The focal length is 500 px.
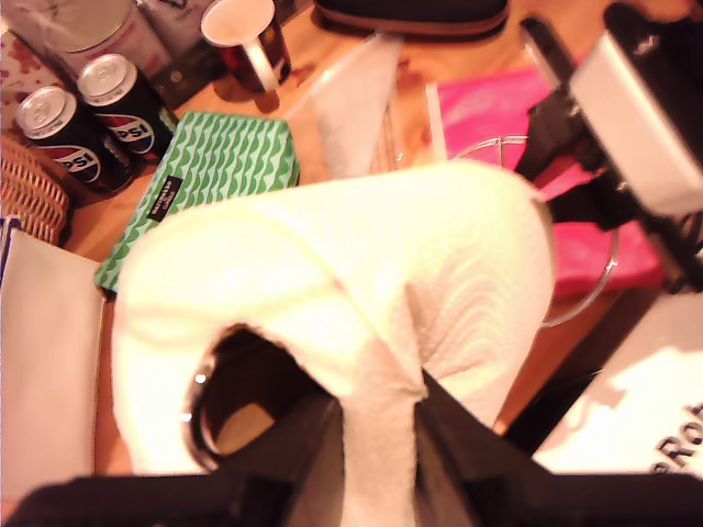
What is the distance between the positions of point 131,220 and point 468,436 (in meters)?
0.507

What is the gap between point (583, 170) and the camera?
10.44 inches

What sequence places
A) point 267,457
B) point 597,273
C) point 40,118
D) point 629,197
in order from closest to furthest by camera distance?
point 267,457 < point 629,197 < point 597,273 < point 40,118

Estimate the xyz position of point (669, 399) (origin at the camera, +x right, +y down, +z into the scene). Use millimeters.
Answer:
(229, 96, 369)

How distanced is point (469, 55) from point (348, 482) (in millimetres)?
544

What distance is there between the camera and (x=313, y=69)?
59.3 centimetres

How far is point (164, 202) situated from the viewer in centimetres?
52.3

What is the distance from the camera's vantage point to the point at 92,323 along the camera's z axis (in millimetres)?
488

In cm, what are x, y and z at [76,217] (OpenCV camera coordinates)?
(-32.4, -5.9, 57.3)

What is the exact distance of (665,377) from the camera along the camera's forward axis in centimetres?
37.6

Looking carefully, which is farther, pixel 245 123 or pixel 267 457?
pixel 245 123

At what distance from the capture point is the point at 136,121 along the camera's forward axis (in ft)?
1.679

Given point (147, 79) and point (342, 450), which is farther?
point (147, 79)

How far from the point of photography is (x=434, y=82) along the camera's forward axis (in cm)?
54.4

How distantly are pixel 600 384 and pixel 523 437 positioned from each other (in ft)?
0.236

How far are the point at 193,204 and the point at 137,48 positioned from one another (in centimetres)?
18.8

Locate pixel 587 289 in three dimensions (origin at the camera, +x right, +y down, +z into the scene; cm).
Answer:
(19.0, 1.6, 41.5)

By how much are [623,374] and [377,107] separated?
35.7cm

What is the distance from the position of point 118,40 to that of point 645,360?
579 millimetres

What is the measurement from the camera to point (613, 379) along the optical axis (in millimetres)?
383

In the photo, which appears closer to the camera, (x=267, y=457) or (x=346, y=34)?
(x=267, y=457)

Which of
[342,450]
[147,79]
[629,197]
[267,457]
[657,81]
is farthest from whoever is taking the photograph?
[147,79]

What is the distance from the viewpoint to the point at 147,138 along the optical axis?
1.755 ft
